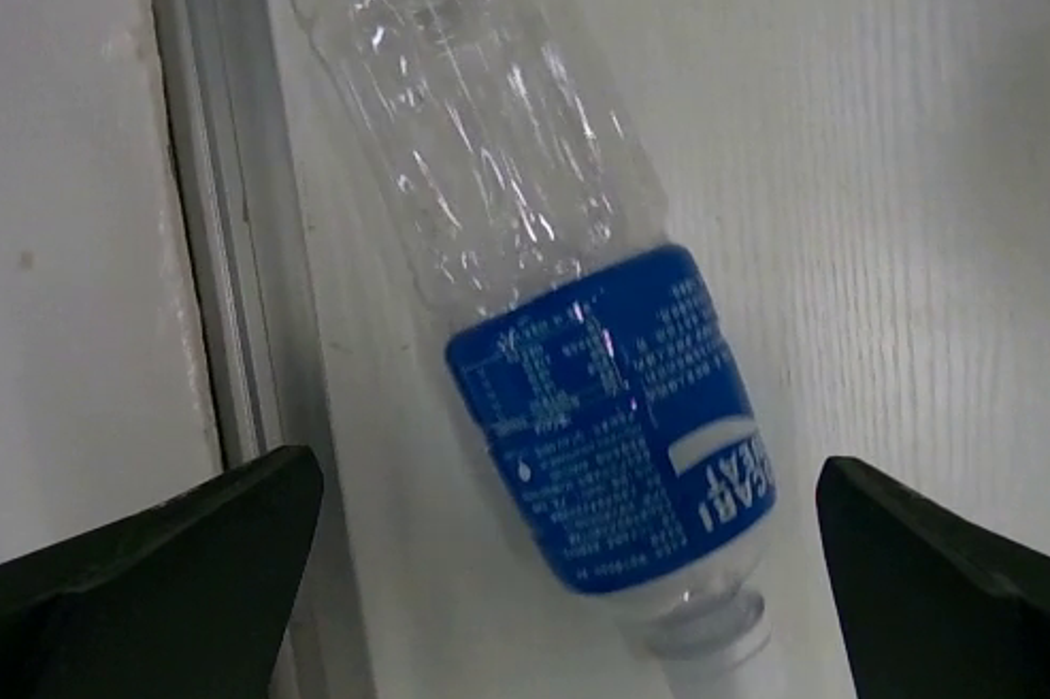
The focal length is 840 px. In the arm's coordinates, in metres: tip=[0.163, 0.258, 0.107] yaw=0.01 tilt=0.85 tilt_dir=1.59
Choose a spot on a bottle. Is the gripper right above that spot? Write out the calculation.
Bottle: pixel (580, 414)
Going straight down, the gripper lands at: (574, 454)
Offset right in the picture ~ 0.001 m
Offset up in the picture ~ 0.008 m
Picture right, in the arm's axes = (cos(yaw), sin(yaw)) = (cos(0.01), sin(0.01)) = (1.000, 0.010)
Picture up, in the arm's axes = (-sin(yaw), cos(yaw)) = (-0.010, 1.000)
Move = offset right * picture right + offset up * picture up = 0.001 * (1.000, 0.010) + 0.008 * (-0.010, 1.000) = (0.001, 0.008) m
Goal = tip + move = (0.163, 0.258) + (0.001, 0.008) = (0.164, 0.266) m
Length of the move = sqrt(0.001**2 + 0.008**2) = 0.008 m
Lined up (within 0.02 m)? 0.008 < 0.02, so yes
